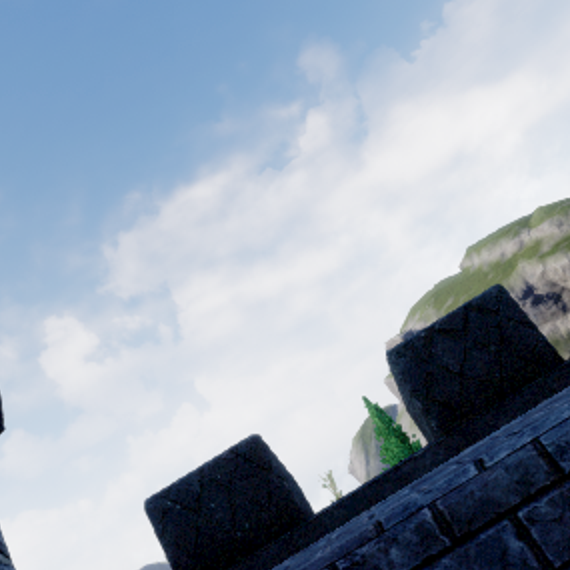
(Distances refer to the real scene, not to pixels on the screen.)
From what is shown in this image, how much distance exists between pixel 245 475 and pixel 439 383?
2.08 meters

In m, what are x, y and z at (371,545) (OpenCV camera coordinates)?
(0.25, 0.81, 2.16)

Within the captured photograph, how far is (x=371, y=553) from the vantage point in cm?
215

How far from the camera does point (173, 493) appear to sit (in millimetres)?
6494

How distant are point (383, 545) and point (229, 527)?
15.0ft

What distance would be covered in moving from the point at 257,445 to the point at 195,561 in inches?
47.9

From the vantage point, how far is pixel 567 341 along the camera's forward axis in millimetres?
80955

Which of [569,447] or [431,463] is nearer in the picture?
[569,447]

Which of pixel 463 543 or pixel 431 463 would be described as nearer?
pixel 463 543

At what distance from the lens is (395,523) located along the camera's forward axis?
2184mm

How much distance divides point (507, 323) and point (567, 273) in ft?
261

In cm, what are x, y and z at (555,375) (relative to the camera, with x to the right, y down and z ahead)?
(238, 77, 630)

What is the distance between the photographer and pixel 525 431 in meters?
2.26

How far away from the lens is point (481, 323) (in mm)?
6651

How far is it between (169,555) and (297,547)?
4.20 ft

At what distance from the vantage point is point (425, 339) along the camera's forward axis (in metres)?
6.66

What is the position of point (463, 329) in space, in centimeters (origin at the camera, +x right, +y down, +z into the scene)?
(169, 39, 665)

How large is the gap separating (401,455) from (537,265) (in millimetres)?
54797

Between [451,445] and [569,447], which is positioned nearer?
[569,447]

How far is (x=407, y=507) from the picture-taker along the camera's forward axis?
7.24 feet

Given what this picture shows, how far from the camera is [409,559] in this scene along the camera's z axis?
2.13m
